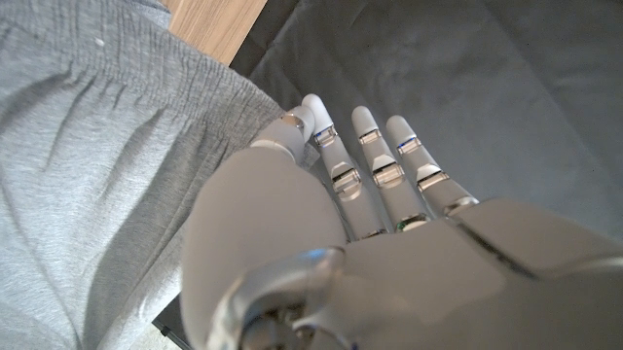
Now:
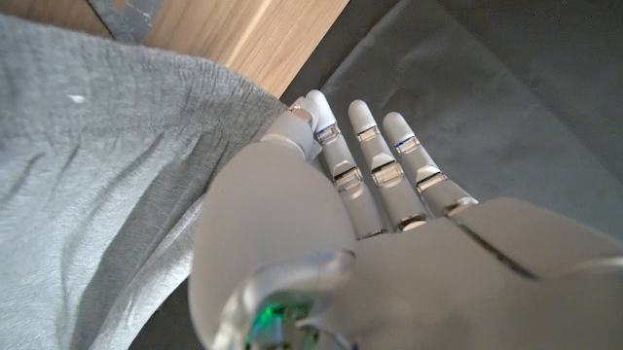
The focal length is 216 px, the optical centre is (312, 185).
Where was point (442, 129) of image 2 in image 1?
[404, 45]
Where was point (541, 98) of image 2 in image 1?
[494, 12]
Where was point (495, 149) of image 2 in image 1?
[449, 64]
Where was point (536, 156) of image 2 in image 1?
[484, 70]
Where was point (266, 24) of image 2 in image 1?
out of view
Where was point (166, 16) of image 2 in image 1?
out of view
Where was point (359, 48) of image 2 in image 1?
out of view
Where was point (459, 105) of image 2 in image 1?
[421, 20]
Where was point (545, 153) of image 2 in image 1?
[491, 67]
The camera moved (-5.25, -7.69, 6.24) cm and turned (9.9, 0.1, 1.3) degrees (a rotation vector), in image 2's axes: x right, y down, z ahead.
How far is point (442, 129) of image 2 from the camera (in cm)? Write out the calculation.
Same point in image 1: (404, 45)
Lens distortion: small, but non-square pixels can throw off triangulation
Depth by eye ≈ 33.9 cm
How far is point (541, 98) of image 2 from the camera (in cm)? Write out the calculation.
Same point in image 1: (494, 12)
Lens distortion: small, but non-square pixels can throw off triangulation
Depth by eye ≈ 30.8 cm
